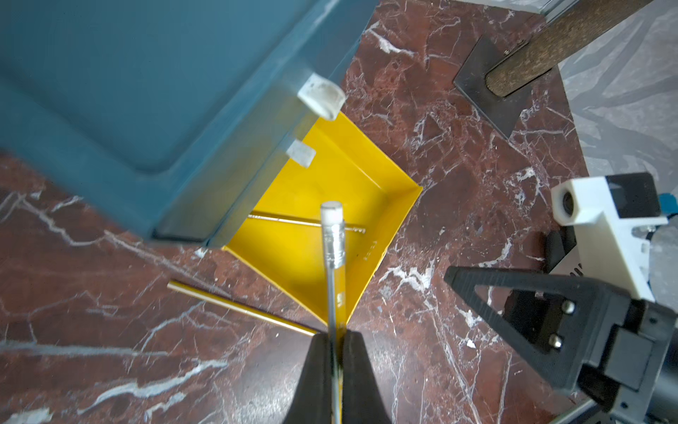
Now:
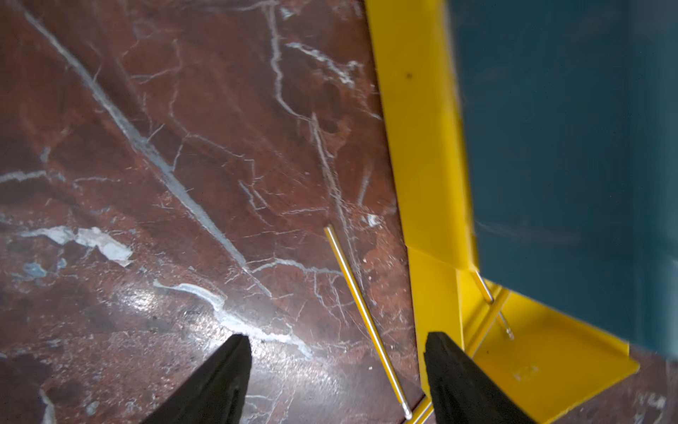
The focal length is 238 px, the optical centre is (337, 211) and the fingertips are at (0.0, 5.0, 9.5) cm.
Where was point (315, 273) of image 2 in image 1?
[186, 315]
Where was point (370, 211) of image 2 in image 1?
[195, 248]
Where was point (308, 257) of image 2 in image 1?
[174, 310]
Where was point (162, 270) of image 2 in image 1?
[78, 400]
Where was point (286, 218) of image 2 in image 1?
[138, 302]
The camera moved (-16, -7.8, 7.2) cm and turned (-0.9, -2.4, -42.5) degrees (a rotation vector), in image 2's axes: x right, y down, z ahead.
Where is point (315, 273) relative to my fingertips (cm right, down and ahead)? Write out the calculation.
In image 1: (186, 315)
Lens distortion: small
Corrected for the turn = (186, 315) rotated by (0.9, 2.4, 42.5) degrees = (171, 187)
Parallax in x = 171 − 315 = -144 px
Pixels from centre = 171 − 337 = -166 px
Depth = (focal length × move right − pixels from centre × move ahead) / parallax = (238 × (-16) − (-166) × 7.2) / (-144) = (-3808 − (-1195.2)) / (-144) = -2612.8 / (-144) = 18.1 cm
Right of the camera ≈ -1.7 cm
Down from the camera ≈ 4.4 cm
Offset = (right, down, depth) − fingertips = (-1.7, 4.4, 18.1) − (0.0, 5.0, 9.5) = (-1.7, -0.6, 8.6) cm
Is that point where the fingertips would close? no
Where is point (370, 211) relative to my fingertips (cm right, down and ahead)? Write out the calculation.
In image 1: (195, 248)
Lens distortion: small
Corrected for the turn = (195, 248) rotated by (0.9, 2.4, 42.5) degrees = (221, 144)
Parallax in x = 221 − 370 = -149 px
Pixels from centre = 221 − 337 = -116 px
Depth = (focal length × move right − pixels from centre × move ahead) / parallax = (238 × (-16) − (-116) × 7.2) / (-149) = (-3808 − (-835.2)) / (-149) = -2972.8 / (-149) = 20.0 cm
Right of the camera = (x − centre x) × depth / focal length = (370 − 337) × 20.0 / 238 = 2.8 cm
Down from the camera = (y − centre y) × depth / focal length = (211 − 211) × 20.0 / 238 = 0.0 cm
Offset = (right, down, depth) − fingertips = (2.8, 0.0, 20.0) − (0.0, 5.0, 9.5) = (2.8, -5.0, 10.5) cm
Is that point where the fingertips would close? no
